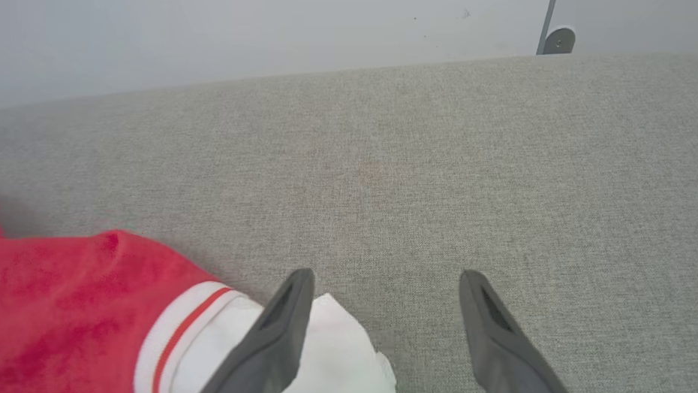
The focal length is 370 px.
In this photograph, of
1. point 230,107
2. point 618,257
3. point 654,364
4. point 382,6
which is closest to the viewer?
point 654,364

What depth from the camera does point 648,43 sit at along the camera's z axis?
19.68 inches

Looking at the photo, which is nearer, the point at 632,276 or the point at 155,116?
the point at 632,276

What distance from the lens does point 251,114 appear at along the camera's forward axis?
301 mm

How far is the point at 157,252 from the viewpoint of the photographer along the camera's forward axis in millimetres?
202

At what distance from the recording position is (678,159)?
220 millimetres

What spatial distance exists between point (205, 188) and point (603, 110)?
0.932 ft

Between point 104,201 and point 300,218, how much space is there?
0.136 meters

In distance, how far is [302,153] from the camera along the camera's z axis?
258mm

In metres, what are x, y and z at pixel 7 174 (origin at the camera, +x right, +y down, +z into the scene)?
(-0.260, -0.016, 0.295)

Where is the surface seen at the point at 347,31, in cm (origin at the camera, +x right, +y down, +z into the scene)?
(-0.1, -21.4, 49.2)

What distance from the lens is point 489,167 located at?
0.229 meters

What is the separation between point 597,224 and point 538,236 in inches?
1.40

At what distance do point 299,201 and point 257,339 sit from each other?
0.500 ft

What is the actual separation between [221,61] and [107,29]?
0.136 m

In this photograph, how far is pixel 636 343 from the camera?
0.505ft

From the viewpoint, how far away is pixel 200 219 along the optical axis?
0.758 ft

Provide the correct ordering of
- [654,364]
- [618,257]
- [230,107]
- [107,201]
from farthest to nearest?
[230,107], [107,201], [618,257], [654,364]

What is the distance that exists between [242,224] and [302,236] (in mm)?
38

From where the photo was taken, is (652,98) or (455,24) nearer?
(652,98)

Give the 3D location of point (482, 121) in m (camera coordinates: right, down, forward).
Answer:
(0.096, -0.054, 0.261)

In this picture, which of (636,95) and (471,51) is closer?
(636,95)

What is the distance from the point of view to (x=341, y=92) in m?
0.309
